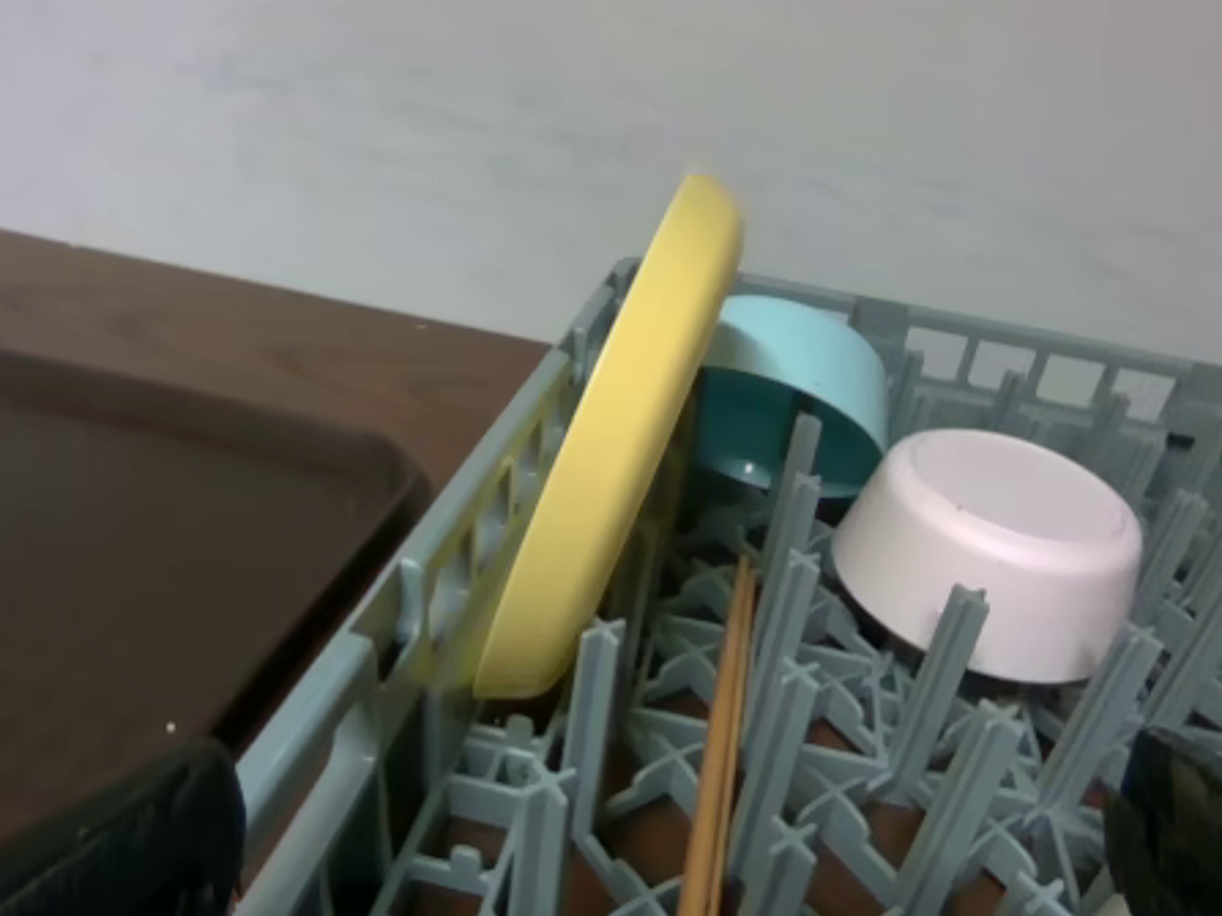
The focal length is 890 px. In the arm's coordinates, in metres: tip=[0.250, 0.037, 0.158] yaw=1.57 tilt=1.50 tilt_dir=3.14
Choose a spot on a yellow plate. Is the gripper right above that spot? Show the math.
Yellow plate: pixel (613, 436)
Where the gripper would land: below the picture
Error right in the picture ≈ -0.011 m
Error up in the picture ≈ 0.139 m
Picture right, in the arm's axes = (cos(yaw), sin(yaw)) = (cos(1.57), sin(1.57)) = (0.001, 1.000)
Picture up, in the arm's axes = (-sin(yaw), cos(yaw)) = (-1.000, 0.001)
Move = error right × picture right + error up × picture up = -0.011 × (0.001, 1.000) + 0.139 × (-1.000, 0.001) = (-0.139, -0.011) m
New position = tip + move = (0.250, 0.037) + (-0.139, -0.011) = (0.111, 0.026) m
Distance to move = √((-0.139)² + (-0.011)²) = 0.139 m
Lined up (within 0.02 m)? 0.139 ≥ 0.02, so no
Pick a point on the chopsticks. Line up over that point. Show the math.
Chopsticks: pixel (712, 766)
Where the gripper would land: below the picture
Error right in the picture ≈ 0.030 m
Error up in the picture ≈ 0.136 m
Picture right, in the arm's axes = (cos(yaw), sin(yaw)) = (cos(1.57), sin(1.57)) = (0.001, 1.000)
Picture up, in the arm's axes = (-sin(yaw), cos(yaw)) = (-1.000, 0.001)
Move = error right × picture right + error up × picture up = 0.030 × (0.001, 1.000) + 0.136 × (-1.000, 0.001) = (-0.136, 0.030) m
New position = tip + move = (0.250, 0.037) + (-0.136, 0.030) = (0.114, 0.067) m
Distance to move = √((-0.136)² + 0.030²) = 0.139 m
Lined up already (within 0.02 m)? 0.139 ≥ 0.02, so no
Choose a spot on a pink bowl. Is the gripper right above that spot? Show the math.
Pink bowl: pixel (996, 559)
Where the gripper would land: below the picture
Error right in the picture ≈ 0.122 m
Error up in the picture ≈ 0.188 m
Picture right, in the arm's axes = (cos(yaw), sin(yaw)) = (cos(1.57), sin(1.57)) = (0.001, 1.000)
Picture up, in the arm's axes = (-sin(yaw), cos(yaw)) = (-1.000, 0.001)
Move = error right × picture right + error up × picture up = 0.122 × (0.001, 1.000) + 0.188 × (-1.000, 0.001) = (-0.188, 0.122) m
New position = tip + move = (0.250, 0.037) + (-0.188, 0.122) = (0.062, 0.159) m
Distance to move = √((-0.188)² + 0.122²) = 0.224 m
Lined up (within 0.02 m)? 0.224 ≥ 0.02, so no
